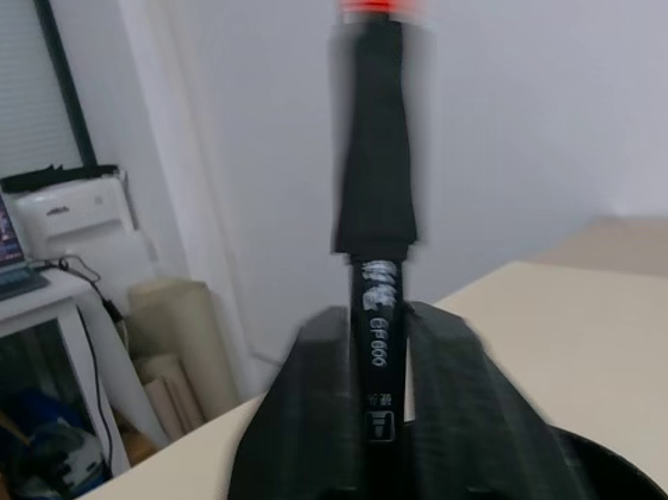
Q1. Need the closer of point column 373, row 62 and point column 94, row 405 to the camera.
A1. Point column 373, row 62

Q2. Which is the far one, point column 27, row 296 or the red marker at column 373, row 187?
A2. Point column 27, row 296

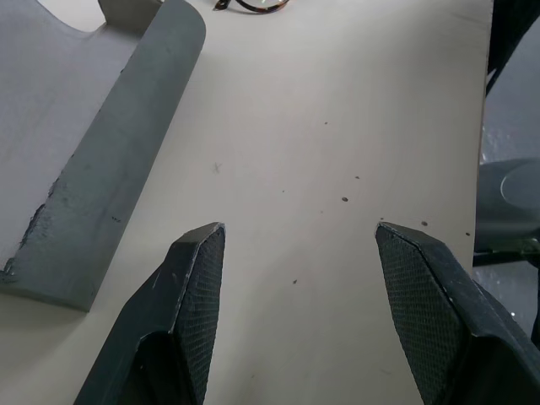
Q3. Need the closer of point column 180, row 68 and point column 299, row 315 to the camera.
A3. Point column 299, row 315

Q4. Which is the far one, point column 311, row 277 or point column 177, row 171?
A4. Point column 177, row 171

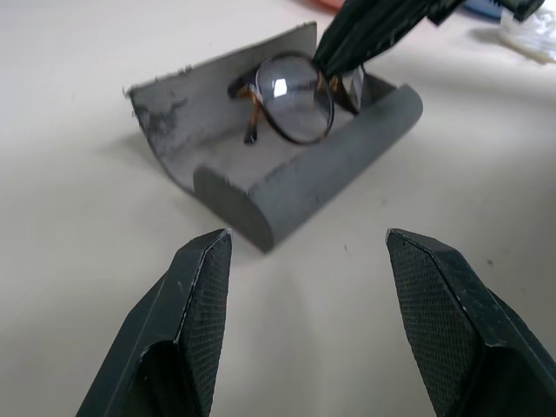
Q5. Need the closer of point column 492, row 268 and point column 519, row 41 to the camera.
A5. Point column 492, row 268

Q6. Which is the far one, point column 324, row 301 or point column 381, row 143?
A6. Point column 381, row 143

